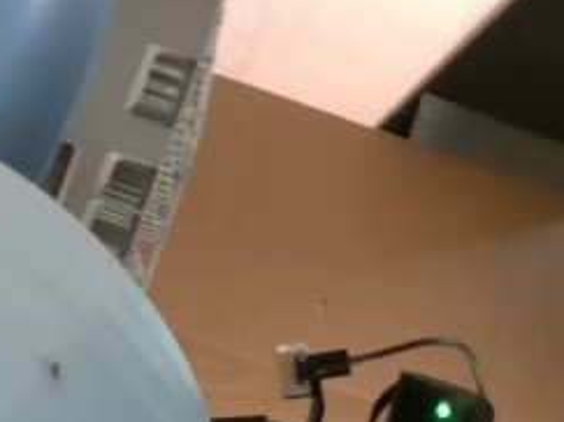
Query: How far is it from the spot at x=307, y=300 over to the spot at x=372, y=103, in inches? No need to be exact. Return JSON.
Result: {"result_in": 12}
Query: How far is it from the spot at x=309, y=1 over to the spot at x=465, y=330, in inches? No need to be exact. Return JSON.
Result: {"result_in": 23}
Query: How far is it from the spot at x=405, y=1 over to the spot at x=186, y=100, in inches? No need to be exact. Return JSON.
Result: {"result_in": 13}
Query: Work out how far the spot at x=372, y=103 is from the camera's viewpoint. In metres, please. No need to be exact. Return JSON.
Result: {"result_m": 1.14}
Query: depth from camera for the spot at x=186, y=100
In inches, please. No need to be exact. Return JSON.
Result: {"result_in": 24}
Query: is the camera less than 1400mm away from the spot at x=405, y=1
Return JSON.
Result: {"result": true}
